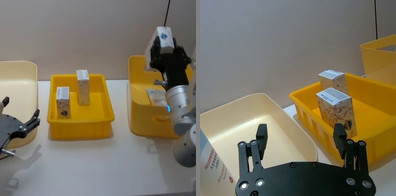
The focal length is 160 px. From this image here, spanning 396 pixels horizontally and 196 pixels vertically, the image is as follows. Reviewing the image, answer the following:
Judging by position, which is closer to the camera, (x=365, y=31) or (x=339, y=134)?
(x=339, y=134)

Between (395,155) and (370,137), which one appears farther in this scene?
(395,155)

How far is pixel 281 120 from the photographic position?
0.365 m

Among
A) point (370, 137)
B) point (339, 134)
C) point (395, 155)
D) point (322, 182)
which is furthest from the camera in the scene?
point (395, 155)

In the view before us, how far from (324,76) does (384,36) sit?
0.363m

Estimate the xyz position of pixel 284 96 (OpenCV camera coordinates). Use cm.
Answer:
(-4.2, -0.4, 51.0)

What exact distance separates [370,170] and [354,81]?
0.765ft

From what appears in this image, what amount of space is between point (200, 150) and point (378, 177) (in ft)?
0.828

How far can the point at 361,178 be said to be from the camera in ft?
0.374

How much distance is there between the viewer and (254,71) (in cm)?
45.0

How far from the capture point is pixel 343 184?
0.362 feet

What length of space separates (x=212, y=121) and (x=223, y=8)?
0.285 m

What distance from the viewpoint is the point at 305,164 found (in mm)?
125

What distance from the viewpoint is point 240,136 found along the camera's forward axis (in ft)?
1.374

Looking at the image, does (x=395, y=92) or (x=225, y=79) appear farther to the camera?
(x=225, y=79)

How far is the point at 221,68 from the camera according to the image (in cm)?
41.6

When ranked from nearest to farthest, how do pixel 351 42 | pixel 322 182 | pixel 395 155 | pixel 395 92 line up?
pixel 322 182 < pixel 395 155 < pixel 395 92 < pixel 351 42

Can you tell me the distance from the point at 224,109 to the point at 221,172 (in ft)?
0.809

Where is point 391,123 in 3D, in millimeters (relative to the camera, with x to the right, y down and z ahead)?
(133, 36, 229)

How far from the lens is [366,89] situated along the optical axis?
0.388 metres

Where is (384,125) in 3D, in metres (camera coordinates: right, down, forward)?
(0.123, 0.038, 0.228)

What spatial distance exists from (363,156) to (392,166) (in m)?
0.142

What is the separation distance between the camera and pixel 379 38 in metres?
0.578
